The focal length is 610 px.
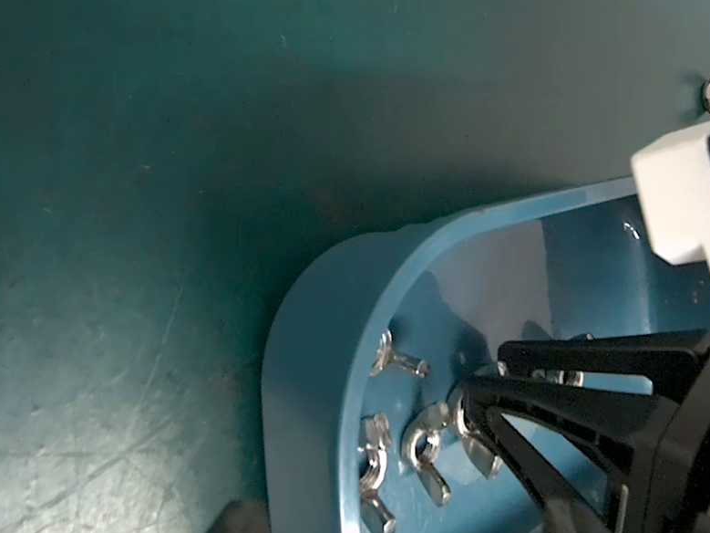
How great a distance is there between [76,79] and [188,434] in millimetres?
94

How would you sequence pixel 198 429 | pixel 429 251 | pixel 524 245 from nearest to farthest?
pixel 429 251 → pixel 198 429 → pixel 524 245

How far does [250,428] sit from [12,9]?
12.2 centimetres

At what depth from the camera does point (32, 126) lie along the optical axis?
153 mm

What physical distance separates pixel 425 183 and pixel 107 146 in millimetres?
109

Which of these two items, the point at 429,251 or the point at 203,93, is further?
the point at 203,93

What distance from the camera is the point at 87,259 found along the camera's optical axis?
163mm

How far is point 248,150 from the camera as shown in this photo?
7.25 inches

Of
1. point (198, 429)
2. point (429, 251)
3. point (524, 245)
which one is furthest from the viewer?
point (524, 245)

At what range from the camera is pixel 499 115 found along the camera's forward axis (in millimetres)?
243

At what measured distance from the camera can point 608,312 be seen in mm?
294

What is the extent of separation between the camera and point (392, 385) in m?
0.221

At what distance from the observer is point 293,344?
169 mm

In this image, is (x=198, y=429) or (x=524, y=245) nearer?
(x=198, y=429)

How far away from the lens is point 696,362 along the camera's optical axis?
20.8 centimetres

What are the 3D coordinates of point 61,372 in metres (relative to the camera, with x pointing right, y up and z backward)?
(-0.072, -0.023, -0.163)

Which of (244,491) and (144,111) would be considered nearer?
(144,111)

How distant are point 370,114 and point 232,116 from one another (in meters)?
0.050

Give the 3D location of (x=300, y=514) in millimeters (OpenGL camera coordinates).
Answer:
(-13, -57, -163)

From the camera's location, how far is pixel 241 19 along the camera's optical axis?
0.588ft

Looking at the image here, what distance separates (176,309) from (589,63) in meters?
0.214

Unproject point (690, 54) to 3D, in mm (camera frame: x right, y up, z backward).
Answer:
(197, 116, -331)

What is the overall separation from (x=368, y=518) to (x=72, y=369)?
10.7 cm
